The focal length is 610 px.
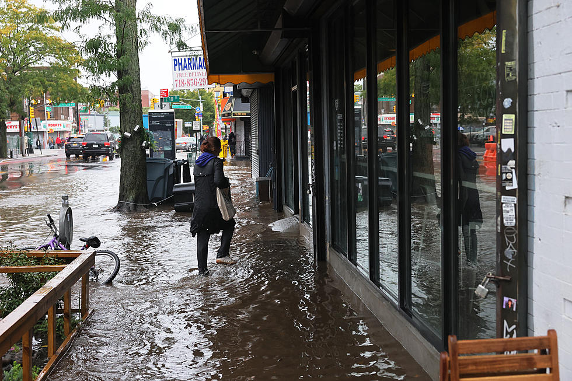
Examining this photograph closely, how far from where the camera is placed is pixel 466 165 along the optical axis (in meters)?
3.87

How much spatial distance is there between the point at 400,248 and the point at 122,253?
19.5ft

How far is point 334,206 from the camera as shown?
8.20 m

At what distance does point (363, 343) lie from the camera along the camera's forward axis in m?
5.25

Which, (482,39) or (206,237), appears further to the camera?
(206,237)

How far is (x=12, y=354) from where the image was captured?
5539 millimetres

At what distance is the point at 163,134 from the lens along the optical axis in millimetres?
22250

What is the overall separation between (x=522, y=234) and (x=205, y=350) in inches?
124

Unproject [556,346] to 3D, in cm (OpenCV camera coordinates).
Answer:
(103, 59, 233)

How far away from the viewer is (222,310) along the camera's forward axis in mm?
6496

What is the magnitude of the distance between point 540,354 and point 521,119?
1158 millimetres

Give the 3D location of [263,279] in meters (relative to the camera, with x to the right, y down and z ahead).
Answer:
(-0.29, 1.13, 7.79)

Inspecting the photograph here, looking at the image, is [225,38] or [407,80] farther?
[225,38]

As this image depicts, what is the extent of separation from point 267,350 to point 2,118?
4510 centimetres

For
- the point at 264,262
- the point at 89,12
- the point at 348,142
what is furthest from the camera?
the point at 89,12

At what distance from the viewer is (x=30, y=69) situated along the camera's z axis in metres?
45.8

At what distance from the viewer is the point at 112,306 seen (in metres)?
6.77

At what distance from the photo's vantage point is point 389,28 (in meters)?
5.34

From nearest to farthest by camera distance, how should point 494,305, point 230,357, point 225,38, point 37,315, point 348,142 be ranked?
point 494,305
point 37,315
point 230,357
point 348,142
point 225,38

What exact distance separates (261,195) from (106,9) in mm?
6032

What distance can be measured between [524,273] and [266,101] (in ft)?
45.6

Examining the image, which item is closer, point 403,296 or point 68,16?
point 403,296

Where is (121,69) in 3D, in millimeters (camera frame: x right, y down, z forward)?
(-3968, -2932, 14789)
